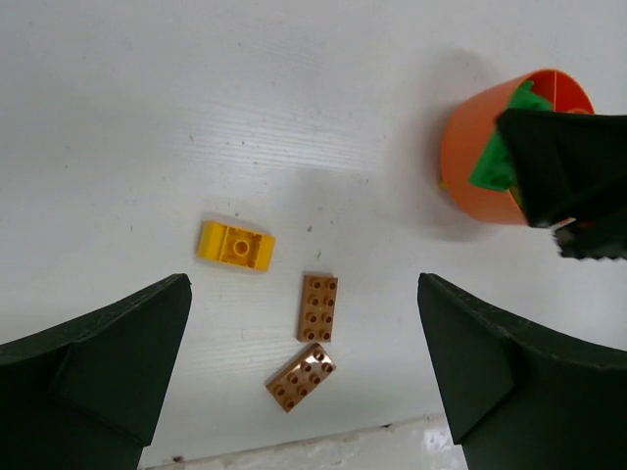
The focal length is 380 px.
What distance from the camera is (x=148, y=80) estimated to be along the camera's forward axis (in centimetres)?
30.2

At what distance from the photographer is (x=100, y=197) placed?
0.959 feet

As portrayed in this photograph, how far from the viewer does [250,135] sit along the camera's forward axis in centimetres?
33.8

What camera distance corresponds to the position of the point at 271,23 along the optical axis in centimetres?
34.1

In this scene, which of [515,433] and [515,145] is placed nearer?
[515,433]

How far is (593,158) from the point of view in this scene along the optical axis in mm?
185

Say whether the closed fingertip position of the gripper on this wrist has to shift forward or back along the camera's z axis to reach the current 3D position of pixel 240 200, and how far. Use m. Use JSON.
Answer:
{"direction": "forward", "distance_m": 0.188}

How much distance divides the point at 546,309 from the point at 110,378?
557 millimetres

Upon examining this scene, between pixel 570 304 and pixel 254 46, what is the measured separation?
528mm

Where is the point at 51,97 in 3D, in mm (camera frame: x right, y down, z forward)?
(-193, -104, 277)

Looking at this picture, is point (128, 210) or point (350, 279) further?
point (350, 279)

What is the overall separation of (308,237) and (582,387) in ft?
1.026

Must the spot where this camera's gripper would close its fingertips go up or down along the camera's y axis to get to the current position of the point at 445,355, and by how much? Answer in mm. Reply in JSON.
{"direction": "down", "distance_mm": 20}

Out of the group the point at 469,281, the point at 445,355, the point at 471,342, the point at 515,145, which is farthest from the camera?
the point at 469,281

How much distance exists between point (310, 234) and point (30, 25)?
0.864ft

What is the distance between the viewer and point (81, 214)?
0.944 feet

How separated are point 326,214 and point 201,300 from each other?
14.0 centimetres

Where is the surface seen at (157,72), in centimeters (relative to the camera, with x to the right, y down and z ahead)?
(-12.8, -13.4, 30.5)

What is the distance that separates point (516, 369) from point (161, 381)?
0.344 ft

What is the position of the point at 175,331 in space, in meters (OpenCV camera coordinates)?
(-0.050, 0.033, 0.137)

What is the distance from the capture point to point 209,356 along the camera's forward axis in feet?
1.088

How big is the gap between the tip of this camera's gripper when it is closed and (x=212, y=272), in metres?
0.199

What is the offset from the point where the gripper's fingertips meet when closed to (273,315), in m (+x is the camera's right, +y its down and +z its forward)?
(-0.033, 0.053, 0.205)

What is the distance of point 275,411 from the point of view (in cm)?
36.0

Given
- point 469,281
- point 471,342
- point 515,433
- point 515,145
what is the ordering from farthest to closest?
1. point 469,281
2. point 515,145
3. point 471,342
4. point 515,433

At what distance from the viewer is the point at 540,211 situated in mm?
200
